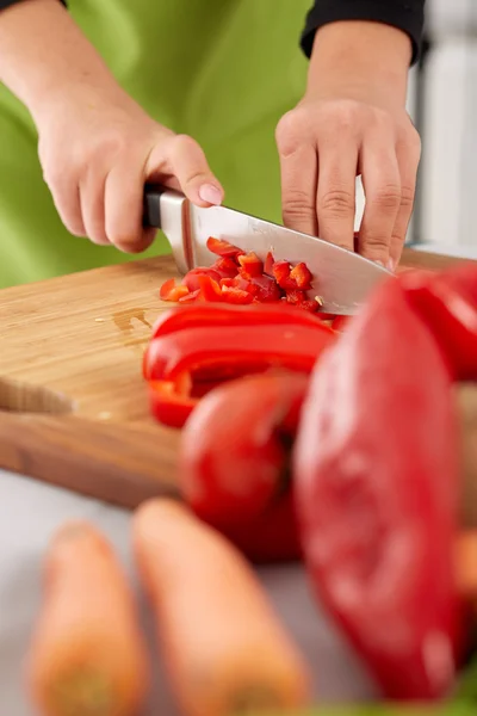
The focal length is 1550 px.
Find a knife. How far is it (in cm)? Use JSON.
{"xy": [261, 238], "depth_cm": 109.5}
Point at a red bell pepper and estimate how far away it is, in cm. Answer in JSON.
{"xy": [383, 498], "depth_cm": 64.0}
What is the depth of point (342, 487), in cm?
65.3
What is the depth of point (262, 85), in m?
1.438
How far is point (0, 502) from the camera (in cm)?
81.8
